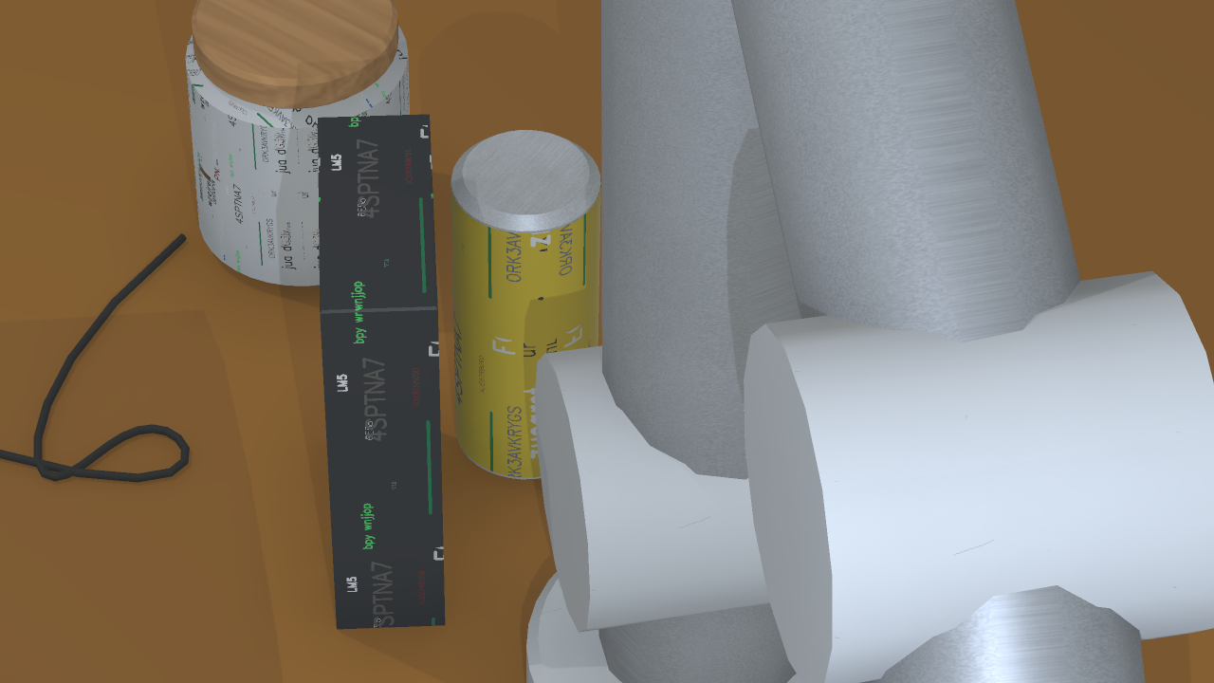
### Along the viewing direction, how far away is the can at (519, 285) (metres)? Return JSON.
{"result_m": 1.36}

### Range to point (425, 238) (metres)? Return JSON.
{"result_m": 1.30}

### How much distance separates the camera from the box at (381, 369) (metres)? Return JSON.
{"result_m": 1.29}

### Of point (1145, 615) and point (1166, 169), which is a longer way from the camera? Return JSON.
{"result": "point (1166, 169)"}

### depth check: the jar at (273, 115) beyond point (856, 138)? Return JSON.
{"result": true}

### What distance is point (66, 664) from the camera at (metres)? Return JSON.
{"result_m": 1.37}

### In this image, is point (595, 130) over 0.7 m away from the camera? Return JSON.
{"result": true}

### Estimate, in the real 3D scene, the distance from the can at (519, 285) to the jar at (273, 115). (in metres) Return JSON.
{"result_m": 0.14}

